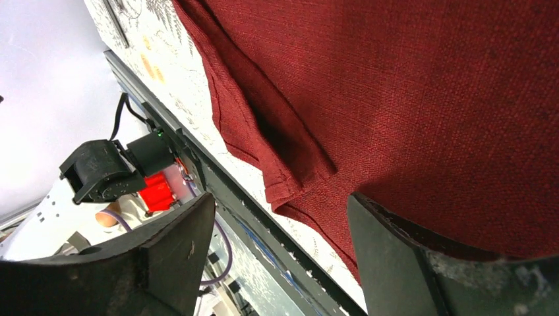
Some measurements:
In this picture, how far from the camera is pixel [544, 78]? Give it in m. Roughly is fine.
Approximately 0.07 metres.
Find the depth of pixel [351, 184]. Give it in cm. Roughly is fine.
It's 15 centimetres away.
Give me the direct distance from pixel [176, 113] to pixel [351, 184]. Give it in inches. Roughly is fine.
Looks like 12 inches.
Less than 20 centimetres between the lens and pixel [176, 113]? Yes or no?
no
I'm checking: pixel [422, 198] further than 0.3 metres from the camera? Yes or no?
no
